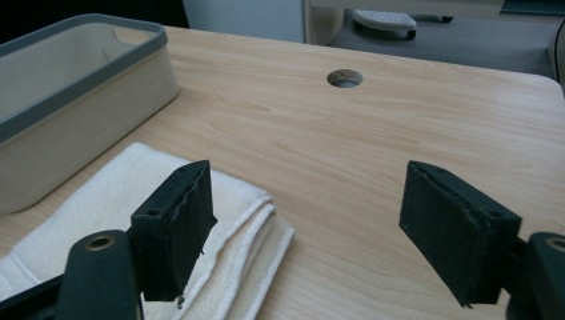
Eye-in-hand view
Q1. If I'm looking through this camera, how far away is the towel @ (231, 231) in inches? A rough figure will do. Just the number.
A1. 7

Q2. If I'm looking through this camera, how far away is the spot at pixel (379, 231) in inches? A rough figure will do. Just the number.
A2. 9

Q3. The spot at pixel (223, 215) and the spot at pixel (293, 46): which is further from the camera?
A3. spot at pixel (293, 46)

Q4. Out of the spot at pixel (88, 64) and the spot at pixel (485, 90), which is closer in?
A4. spot at pixel (485, 90)

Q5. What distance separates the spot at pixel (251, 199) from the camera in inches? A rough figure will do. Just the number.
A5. 8

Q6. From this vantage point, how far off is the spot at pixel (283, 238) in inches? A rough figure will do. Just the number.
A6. 9

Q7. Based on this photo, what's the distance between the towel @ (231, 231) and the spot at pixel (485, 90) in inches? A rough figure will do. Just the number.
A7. 14

